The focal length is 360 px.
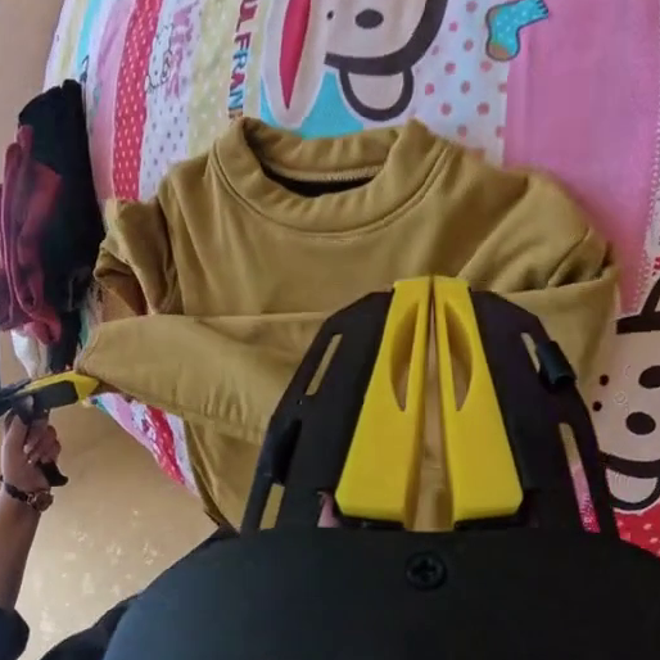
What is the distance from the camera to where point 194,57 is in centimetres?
28.5

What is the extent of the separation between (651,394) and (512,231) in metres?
0.136

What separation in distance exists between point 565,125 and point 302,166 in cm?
18.0

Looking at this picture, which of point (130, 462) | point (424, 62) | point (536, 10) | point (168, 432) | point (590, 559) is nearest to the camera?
point (590, 559)

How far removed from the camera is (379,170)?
8.56 inches

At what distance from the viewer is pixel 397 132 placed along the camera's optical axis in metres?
0.197

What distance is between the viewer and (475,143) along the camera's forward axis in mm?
184

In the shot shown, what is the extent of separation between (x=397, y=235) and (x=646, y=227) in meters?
0.150

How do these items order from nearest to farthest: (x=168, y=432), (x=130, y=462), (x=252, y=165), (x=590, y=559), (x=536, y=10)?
(x=590, y=559) → (x=536, y=10) → (x=252, y=165) → (x=168, y=432) → (x=130, y=462)

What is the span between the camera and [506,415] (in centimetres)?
6.9

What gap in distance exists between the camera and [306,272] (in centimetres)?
26.7

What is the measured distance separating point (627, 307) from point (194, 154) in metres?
0.380

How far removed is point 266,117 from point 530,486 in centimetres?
29.8

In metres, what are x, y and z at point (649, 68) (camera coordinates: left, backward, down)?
(-0.162, -0.104, -0.140)

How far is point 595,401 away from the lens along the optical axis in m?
0.180

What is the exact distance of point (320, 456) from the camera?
2.82 inches

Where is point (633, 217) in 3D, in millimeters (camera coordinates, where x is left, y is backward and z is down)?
(-161, -139, -59)

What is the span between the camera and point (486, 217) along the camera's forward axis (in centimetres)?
18.3

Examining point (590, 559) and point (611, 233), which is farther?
point (611, 233)

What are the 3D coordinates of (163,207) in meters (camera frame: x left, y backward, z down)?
(0.166, -0.324, -0.112)

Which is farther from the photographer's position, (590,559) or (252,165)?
(252,165)

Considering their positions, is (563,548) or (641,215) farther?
(641,215)

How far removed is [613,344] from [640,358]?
2.0 cm
